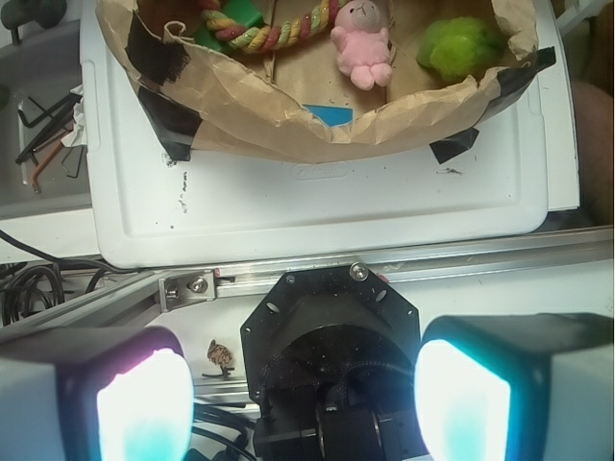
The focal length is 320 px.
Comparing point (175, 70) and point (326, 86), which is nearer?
point (175, 70)

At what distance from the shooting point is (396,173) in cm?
29.1

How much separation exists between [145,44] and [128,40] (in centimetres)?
1.1

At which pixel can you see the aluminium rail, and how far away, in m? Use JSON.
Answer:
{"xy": [252, 285], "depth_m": 0.309}

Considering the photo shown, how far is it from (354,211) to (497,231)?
0.442ft

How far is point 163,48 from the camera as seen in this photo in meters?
0.158

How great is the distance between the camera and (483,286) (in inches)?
11.67

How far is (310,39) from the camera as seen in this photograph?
0.284m

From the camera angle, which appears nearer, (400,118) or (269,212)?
(400,118)

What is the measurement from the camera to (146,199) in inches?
12.09

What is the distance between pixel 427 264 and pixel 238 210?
0.183 meters

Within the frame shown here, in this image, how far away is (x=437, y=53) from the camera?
243 millimetres

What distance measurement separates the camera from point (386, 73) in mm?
255

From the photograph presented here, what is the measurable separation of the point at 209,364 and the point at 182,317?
55mm

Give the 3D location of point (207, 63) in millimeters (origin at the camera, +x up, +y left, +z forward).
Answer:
(88, 43, 158)

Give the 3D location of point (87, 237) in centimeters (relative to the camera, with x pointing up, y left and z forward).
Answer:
(-0.3, 22.8, 34.5)

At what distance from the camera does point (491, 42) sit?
219mm
